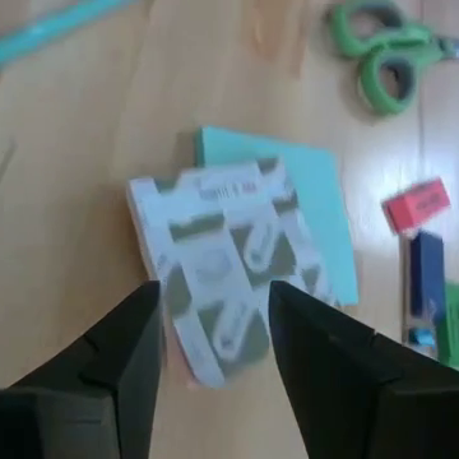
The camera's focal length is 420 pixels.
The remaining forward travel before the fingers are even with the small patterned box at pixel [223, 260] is 0.05 metres.
